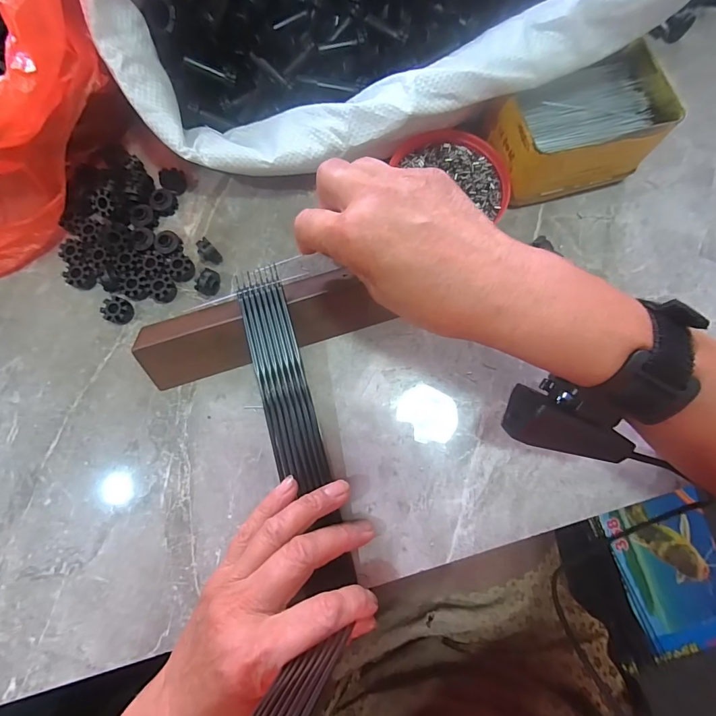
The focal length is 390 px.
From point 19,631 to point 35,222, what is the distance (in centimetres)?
27.6

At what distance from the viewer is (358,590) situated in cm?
22.7

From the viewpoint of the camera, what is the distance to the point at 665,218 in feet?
1.017

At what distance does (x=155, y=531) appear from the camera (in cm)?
26.3

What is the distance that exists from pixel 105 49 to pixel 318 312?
0.210m

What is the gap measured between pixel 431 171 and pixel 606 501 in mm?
244

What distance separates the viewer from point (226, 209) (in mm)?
312

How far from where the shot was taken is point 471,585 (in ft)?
1.286

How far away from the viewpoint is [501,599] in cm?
37.8

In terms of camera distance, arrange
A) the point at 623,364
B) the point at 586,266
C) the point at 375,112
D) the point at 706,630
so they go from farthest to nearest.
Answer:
the point at 706,630 → the point at 586,266 → the point at 375,112 → the point at 623,364

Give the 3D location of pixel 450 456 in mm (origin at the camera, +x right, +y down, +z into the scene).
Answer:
(65, 69, 273)

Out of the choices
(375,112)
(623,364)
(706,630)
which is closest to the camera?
(623,364)

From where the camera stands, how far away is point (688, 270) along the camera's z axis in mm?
302

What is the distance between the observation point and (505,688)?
1.157 ft

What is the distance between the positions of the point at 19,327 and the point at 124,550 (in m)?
0.181

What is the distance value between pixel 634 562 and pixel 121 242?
1265 mm

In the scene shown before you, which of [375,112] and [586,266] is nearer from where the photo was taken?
[375,112]

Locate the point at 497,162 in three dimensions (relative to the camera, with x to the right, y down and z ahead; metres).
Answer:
(0.107, -0.149, 0.297)

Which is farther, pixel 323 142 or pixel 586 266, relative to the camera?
pixel 586 266

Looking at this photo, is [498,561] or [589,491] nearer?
[589,491]

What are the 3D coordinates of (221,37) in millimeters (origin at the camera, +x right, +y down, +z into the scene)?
(-102, -239, 290)

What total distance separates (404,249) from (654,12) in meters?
0.224

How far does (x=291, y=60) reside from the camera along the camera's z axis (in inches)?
11.69
